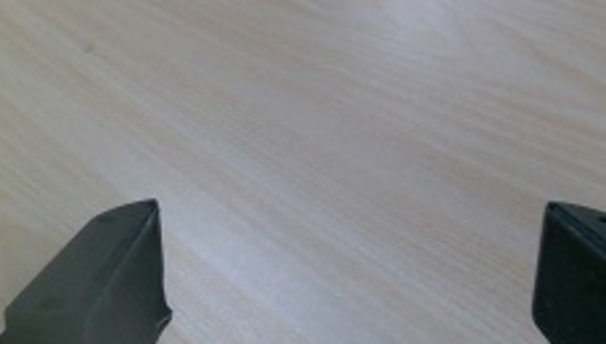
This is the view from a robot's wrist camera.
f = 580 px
Which object has the greater depth, the surface at x=538, y=17 or the surface at x=54, y=316? Answer in JSON.
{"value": "surface at x=538, y=17"}
Depth to the surface at x=70, y=72, please. (Unit: centimeters) Answer in JSON.
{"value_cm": 25.2}
So how far away from us is the surface at x=445, y=324 in this picture (centimeters)? Answer in JSON.
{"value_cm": 15.6}
Estimate the true distance between the surface at x=445, y=324 and the surface at x=54, y=316. (Unit: centimeters) Answer in JSON.
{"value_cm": 11.6}
Checking: how far is the surface at x=347, y=218 from my camera right now (centimeters)? Answer in JSON.
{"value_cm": 18.3}
